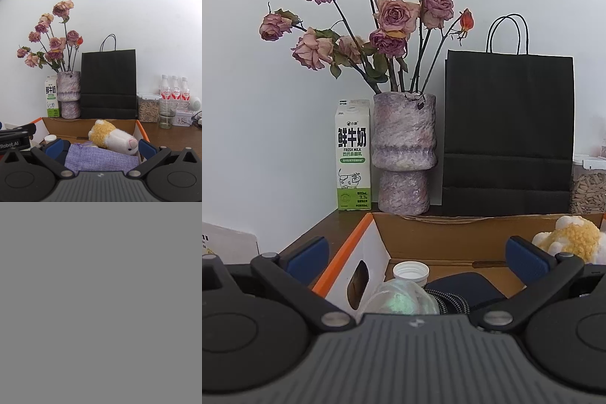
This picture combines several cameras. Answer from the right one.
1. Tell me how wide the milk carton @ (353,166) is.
7.2 cm.
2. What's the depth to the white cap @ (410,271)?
30.4 cm.
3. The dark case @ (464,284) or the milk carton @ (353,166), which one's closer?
The dark case.
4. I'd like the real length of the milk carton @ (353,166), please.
23.4 cm.
